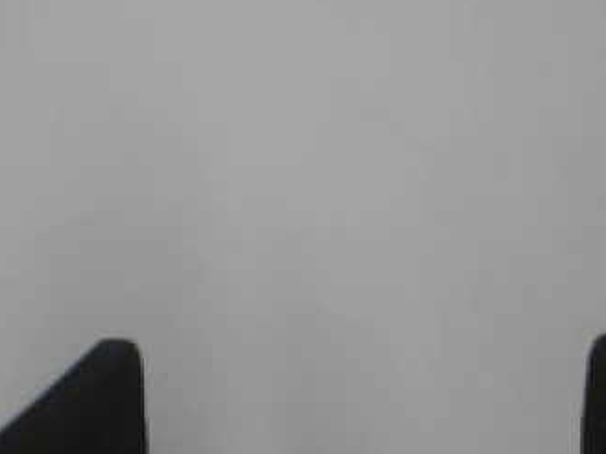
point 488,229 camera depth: 43.0 cm
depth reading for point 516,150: 46.0 cm
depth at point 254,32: 52.7 cm
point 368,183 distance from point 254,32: 13.4 cm
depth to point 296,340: 40.0 cm
